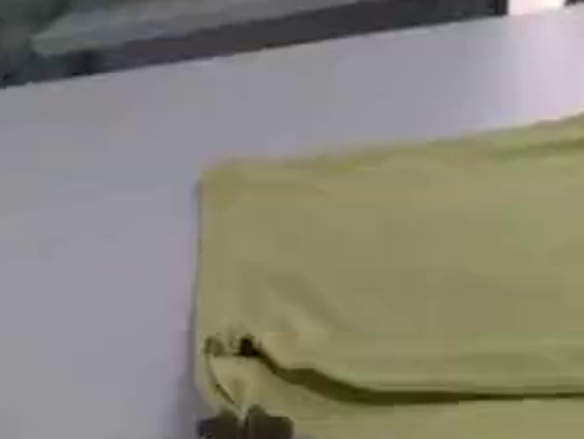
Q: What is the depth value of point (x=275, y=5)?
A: Around 117.5 cm.
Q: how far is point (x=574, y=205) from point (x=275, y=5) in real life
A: 89.5 cm or so.
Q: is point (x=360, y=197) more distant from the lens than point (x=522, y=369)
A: Yes
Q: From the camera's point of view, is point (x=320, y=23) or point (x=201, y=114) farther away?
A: Point (x=320, y=23) is more distant.
